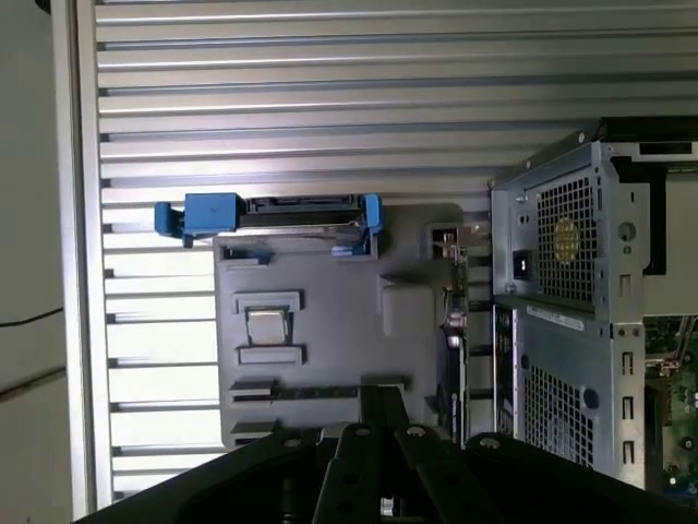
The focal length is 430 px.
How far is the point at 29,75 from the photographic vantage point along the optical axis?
115.5cm

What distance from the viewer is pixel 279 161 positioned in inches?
14.82

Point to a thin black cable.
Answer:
[27,321]

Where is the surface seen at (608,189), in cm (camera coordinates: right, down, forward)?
(12.7, -3.8, 21.0)

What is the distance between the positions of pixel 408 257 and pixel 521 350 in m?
0.12

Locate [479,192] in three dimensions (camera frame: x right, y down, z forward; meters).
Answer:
(0.114, -0.065, 0.378)

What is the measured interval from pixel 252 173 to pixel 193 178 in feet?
0.17

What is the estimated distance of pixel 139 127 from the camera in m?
0.38

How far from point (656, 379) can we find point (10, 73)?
5.092ft

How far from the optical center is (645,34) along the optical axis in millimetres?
376

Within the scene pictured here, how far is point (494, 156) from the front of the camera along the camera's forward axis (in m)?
0.38

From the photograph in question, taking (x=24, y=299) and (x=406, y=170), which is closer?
(x=406, y=170)

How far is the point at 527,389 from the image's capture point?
30.8 cm

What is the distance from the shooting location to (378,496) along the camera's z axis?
8.1 cm

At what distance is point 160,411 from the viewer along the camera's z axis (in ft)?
1.24

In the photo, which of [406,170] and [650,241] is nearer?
[650,241]

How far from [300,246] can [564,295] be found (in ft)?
0.60

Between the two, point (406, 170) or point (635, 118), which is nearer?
point (635, 118)
